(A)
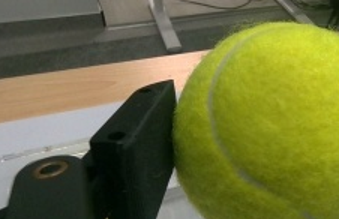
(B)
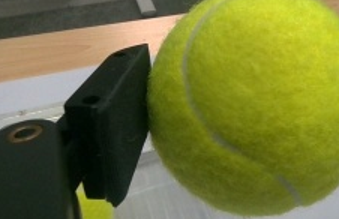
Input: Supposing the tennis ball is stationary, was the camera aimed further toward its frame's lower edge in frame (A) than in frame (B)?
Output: no
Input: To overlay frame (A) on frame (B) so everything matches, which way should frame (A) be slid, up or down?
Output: up
